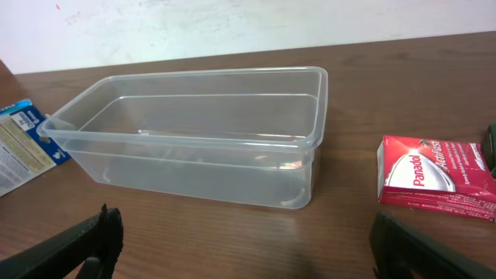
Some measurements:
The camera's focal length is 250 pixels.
Side to side, the width of the container located at (204, 151) is about 14.5 cm.
A straight line from the container located at (204, 151) to the red ActiFast box located at (436, 178) would be 20.3 cm long.
From the lens, the red ActiFast box located at (436, 178) is about 21.7 cm away.
From the viewpoint of this photo, the container located at (204, 151) is 21.2 cm away.
